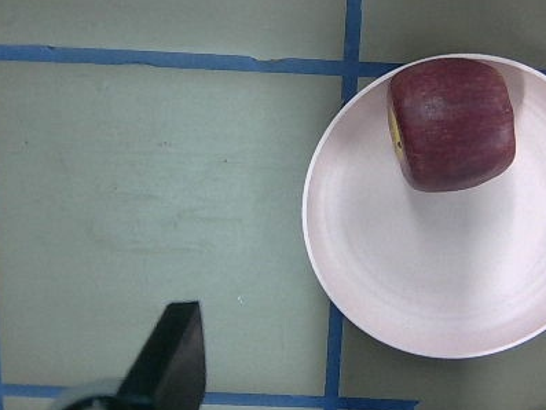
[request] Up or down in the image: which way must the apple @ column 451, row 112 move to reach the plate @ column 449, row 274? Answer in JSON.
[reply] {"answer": "down"}
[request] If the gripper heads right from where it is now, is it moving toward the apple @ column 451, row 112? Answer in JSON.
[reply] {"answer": true}
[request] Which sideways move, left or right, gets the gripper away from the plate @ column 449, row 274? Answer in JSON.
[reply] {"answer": "left"}
